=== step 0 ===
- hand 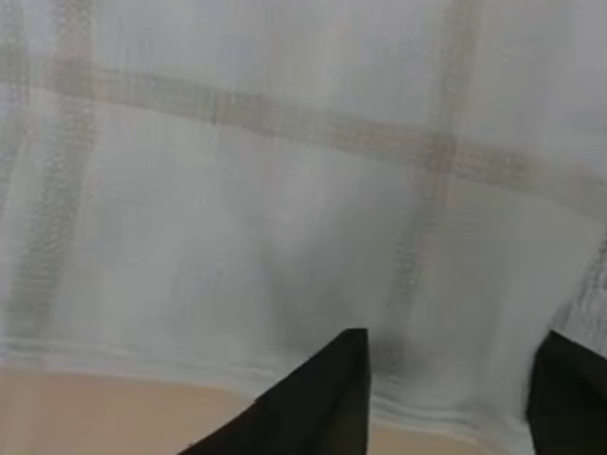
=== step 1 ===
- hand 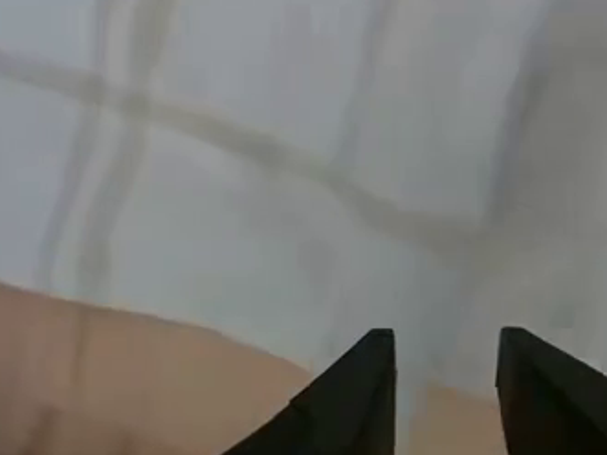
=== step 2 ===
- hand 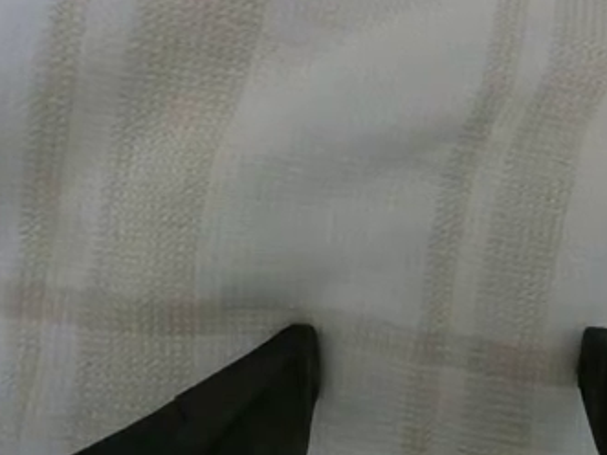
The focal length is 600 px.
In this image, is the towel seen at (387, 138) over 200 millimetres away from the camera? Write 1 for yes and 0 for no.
0

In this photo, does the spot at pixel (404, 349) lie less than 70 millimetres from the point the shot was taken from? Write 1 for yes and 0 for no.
0

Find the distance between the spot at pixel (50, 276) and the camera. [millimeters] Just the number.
105

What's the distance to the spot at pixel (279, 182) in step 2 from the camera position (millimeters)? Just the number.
101

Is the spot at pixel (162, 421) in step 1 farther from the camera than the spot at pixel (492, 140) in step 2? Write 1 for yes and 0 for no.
1

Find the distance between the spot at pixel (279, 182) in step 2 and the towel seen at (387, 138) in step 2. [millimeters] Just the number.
20

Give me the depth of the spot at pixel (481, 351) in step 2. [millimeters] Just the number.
102

